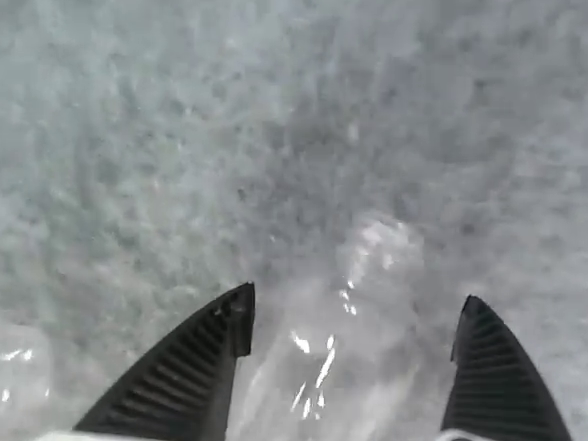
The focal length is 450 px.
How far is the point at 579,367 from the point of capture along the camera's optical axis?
5.87 inches

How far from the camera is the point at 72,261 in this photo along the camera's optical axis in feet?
0.45

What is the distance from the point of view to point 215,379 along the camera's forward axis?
0.318ft

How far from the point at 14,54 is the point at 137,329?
0.276 feet

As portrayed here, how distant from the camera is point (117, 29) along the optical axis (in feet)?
0.39

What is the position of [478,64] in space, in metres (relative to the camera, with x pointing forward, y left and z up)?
(0.121, -0.050, 0.042)

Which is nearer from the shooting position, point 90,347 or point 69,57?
point 69,57

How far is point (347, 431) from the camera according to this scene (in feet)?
0.51

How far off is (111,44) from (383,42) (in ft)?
0.23

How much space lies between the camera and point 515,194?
13.1 centimetres

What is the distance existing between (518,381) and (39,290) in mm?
132

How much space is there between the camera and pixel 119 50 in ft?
0.40

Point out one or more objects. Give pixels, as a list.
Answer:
- clear bottle (361, 329)

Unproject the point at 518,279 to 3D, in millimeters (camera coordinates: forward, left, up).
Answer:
(139, -70, -18)

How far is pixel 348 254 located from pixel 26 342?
0.343 feet

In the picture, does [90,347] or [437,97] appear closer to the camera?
[437,97]

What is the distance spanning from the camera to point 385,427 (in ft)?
0.51
